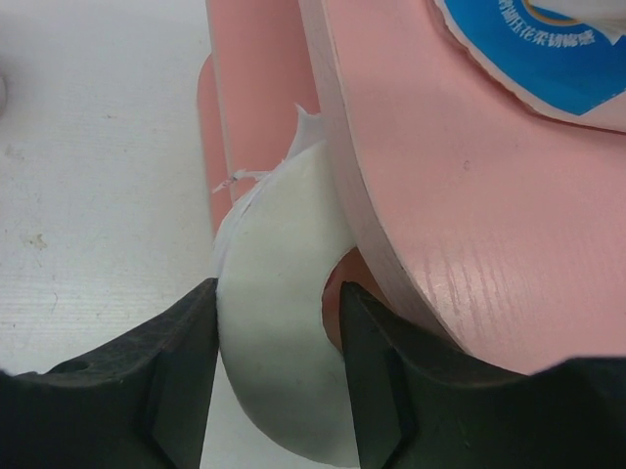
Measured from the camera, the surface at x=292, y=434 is 5.3 inches away.
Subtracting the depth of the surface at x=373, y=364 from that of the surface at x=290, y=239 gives 1.7 inches.
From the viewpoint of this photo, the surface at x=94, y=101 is 17.5 inches away.
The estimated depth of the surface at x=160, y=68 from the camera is 18.8 inches.
